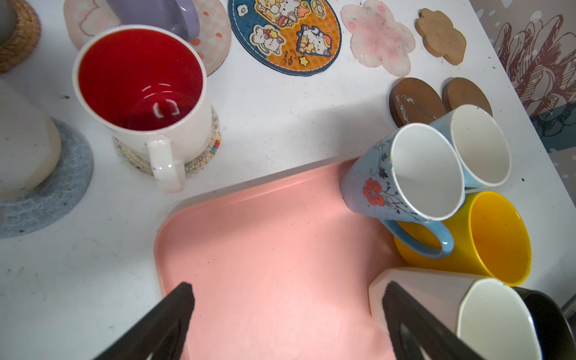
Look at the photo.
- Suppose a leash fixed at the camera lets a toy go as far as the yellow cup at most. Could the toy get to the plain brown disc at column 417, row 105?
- No.
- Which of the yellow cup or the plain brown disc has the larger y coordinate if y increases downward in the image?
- The yellow cup.
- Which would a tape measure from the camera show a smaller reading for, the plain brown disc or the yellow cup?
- The yellow cup.
